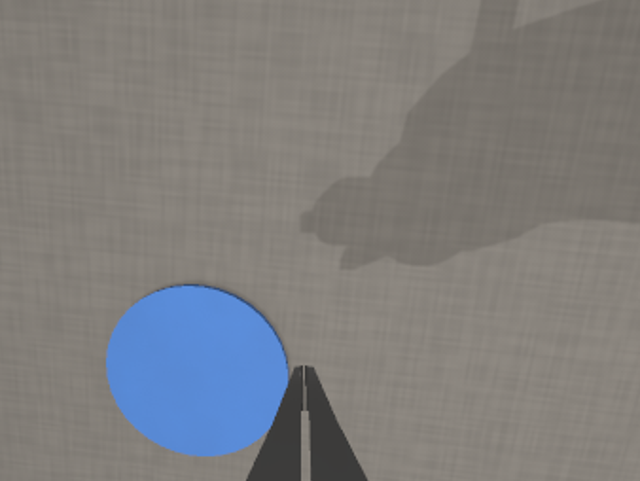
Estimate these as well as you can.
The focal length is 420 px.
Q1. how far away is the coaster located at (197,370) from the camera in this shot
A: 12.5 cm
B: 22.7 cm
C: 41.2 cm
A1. B: 22.7 cm

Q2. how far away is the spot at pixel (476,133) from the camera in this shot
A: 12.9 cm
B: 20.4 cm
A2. B: 20.4 cm

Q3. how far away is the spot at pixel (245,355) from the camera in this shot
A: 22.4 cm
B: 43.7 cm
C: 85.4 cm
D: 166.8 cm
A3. A: 22.4 cm

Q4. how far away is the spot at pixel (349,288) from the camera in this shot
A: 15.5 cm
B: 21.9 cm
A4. B: 21.9 cm

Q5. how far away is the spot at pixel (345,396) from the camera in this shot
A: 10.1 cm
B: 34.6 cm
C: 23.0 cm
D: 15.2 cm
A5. C: 23.0 cm

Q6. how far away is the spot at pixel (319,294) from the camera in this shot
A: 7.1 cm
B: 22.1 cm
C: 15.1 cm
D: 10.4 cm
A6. B: 22.1 cm

